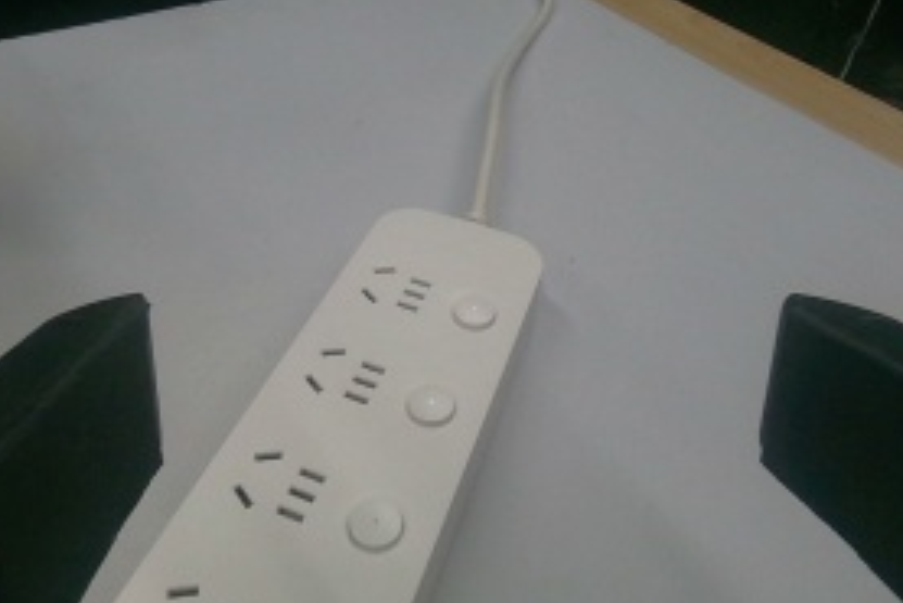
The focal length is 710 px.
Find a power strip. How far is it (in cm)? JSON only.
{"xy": [285, 575], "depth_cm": 18.0}
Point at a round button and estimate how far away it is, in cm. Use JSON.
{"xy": [376, 516], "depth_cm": 19.0}
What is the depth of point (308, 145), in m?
0.374
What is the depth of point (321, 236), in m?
0.322
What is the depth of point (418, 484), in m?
0.199
